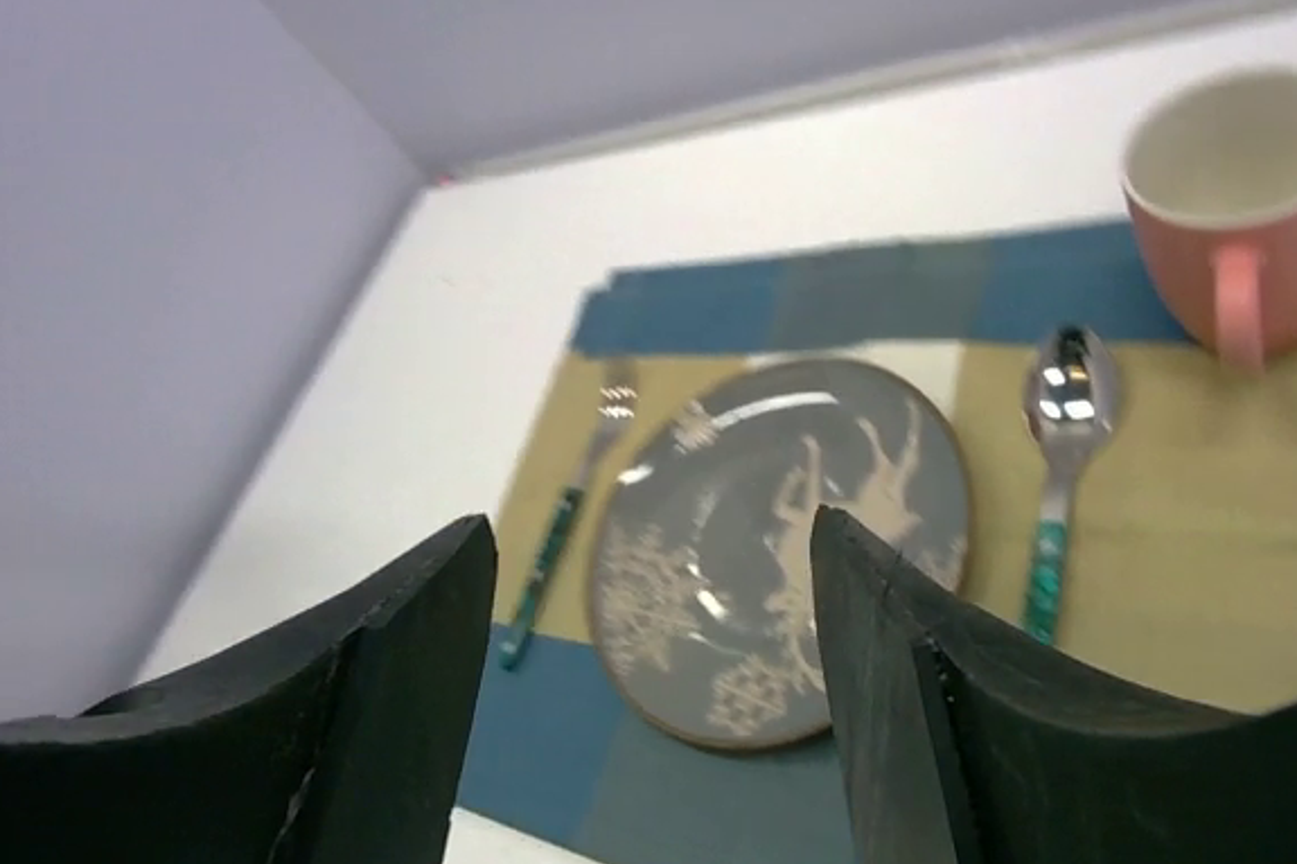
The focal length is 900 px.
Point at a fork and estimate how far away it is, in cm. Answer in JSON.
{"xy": [616, 393], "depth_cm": 59.9}
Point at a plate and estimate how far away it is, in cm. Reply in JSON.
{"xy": [702, 601], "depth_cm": 46.4}
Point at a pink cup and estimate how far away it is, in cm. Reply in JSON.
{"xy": [1248, 168], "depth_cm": 35.0}
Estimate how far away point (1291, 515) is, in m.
0.345
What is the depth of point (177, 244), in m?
0.768
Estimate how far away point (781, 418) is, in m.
0.500
